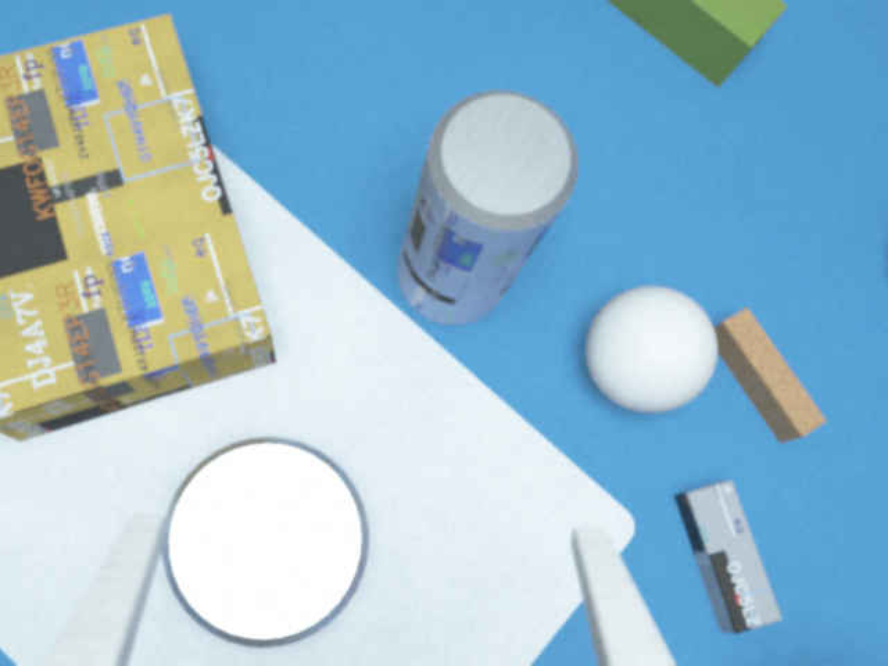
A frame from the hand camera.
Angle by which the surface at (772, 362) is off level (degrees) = 0
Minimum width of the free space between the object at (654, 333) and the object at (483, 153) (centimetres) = 4
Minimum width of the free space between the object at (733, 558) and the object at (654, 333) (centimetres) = 4
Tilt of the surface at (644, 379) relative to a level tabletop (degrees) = 48
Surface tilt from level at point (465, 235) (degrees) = 90
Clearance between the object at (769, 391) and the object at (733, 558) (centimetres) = 4
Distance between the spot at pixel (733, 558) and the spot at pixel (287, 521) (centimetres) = 20
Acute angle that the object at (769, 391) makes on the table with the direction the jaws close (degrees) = 58
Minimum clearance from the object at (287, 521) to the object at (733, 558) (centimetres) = 14
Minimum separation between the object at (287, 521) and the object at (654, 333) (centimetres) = 12
